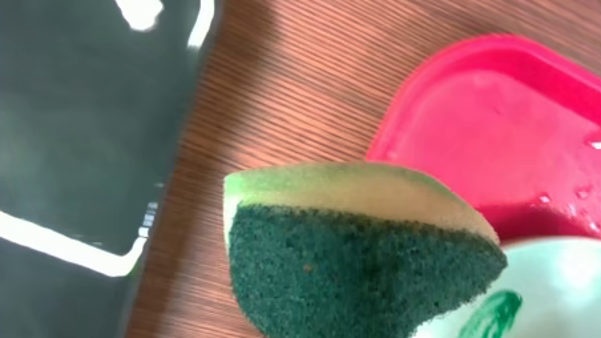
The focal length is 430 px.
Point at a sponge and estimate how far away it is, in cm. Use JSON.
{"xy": [363, 250], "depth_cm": 6.6}
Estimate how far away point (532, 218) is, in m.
0.227
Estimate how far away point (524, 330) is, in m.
0.249
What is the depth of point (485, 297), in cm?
23.7
